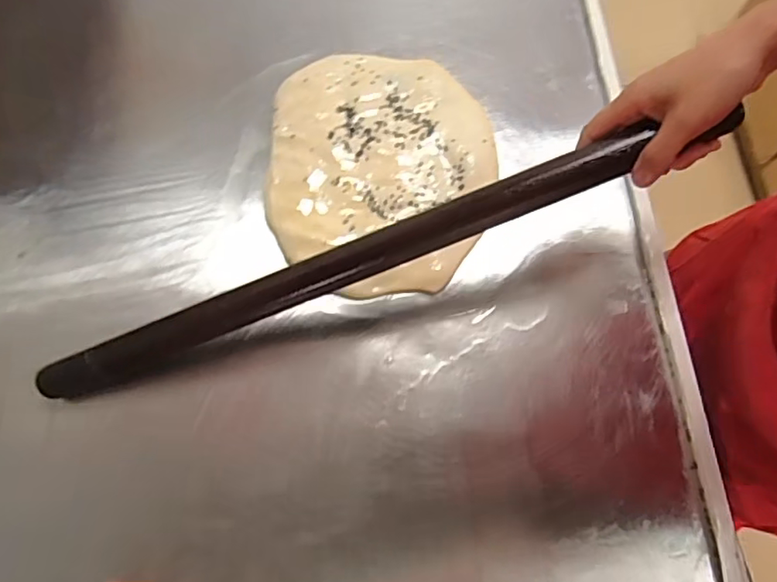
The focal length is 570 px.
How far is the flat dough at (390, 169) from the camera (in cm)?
57.3
